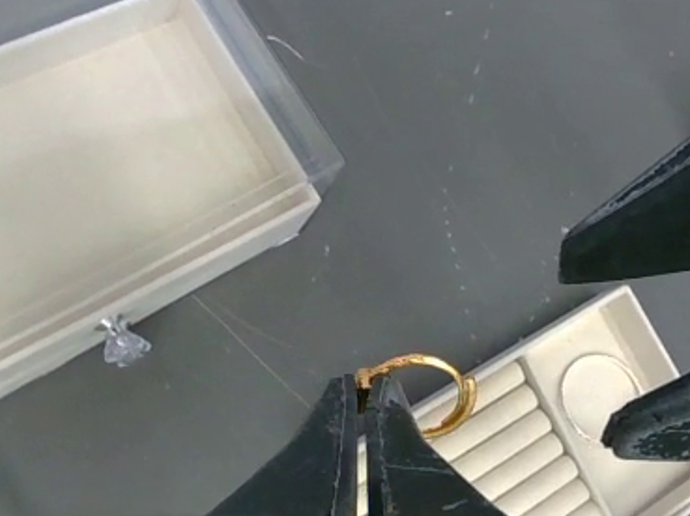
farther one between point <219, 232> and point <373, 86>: Point <373, 86>
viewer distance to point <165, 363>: 15.2 inches
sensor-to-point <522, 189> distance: 18.5 inches
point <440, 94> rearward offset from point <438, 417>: 2.8 inches
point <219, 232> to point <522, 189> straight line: 8.3 inches
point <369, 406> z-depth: 4.9 inches
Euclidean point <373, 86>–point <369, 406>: 14.3 inches
